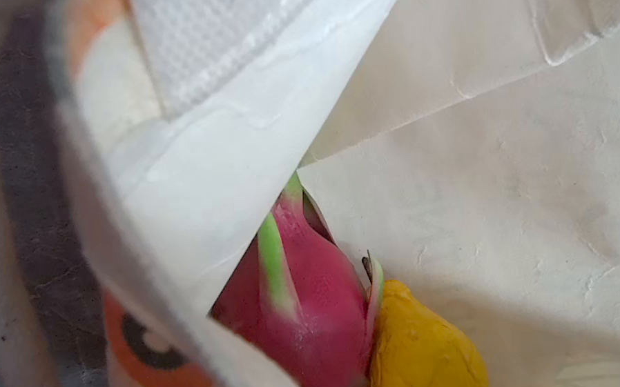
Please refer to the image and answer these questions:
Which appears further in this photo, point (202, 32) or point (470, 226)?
point (470, 226)

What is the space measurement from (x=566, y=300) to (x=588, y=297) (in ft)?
0.036

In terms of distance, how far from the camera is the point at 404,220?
0.297 m

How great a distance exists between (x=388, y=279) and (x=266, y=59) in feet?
0.800

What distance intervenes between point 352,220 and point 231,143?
0.234 meters

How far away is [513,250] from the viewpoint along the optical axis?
26.7 centimetres

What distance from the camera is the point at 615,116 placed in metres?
0.206

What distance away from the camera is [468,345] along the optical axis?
24.8cm

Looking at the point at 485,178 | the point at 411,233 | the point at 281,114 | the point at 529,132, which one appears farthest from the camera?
the point at 411,233

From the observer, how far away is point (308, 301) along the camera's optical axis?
8.73 inches

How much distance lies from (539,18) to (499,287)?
0.177m

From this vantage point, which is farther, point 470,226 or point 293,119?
point 470,226

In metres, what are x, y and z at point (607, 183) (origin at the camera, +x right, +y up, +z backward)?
(0.145, 0.005, -0.224)

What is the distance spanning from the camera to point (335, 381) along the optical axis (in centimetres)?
22.3

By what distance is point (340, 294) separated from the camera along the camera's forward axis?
234 mm

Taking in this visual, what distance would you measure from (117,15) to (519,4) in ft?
0.405

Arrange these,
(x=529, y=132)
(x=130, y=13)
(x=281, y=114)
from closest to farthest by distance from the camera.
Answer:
1. (x=130, y=13)
2. (x=281, y=114)
3. (x=529, y=132)

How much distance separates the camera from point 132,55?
0.192ft

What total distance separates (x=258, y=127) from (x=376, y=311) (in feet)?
0.591

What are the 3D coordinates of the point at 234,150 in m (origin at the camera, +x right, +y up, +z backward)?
(-0.013, 0.007, -0.083)

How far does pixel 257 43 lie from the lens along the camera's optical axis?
69mm

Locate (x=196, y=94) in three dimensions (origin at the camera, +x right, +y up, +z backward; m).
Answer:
(-0.016, 0.013, -0.068)
